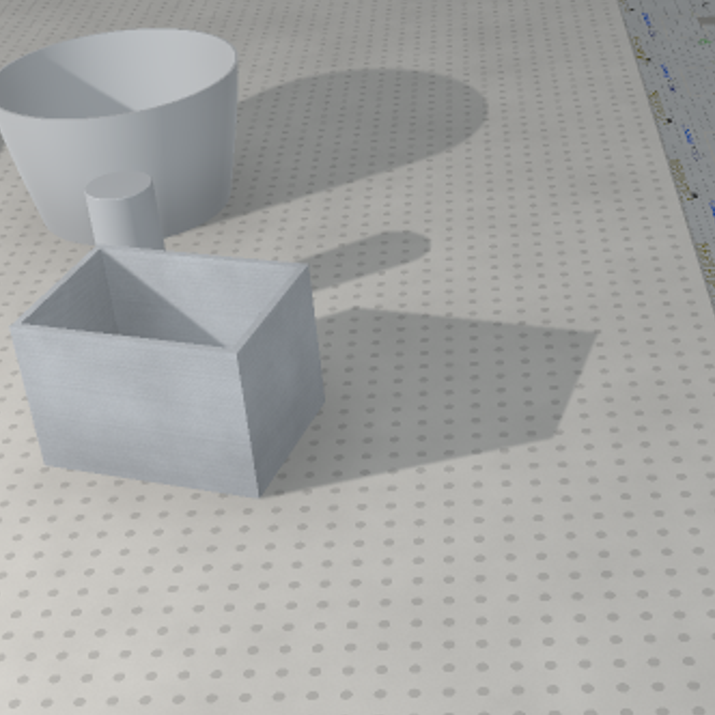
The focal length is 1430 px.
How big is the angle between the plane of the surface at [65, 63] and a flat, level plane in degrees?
81
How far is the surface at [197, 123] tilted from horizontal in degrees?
81
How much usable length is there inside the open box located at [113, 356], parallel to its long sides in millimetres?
84
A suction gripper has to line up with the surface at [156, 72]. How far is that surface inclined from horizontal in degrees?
80
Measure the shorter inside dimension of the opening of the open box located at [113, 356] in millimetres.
59
